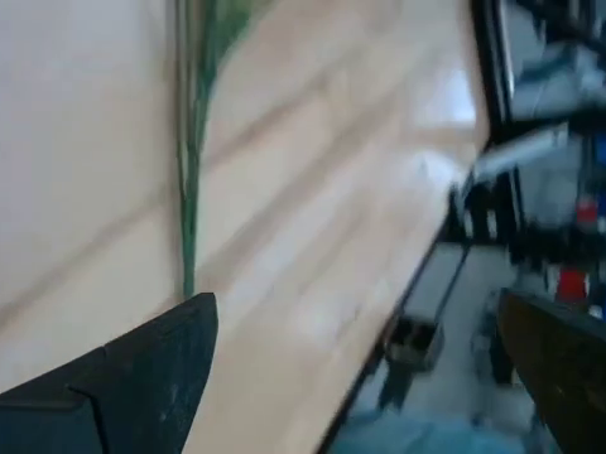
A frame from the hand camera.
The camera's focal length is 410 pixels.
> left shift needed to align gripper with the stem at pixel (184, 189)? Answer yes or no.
yes
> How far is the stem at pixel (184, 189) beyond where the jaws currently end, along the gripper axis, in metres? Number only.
0.11
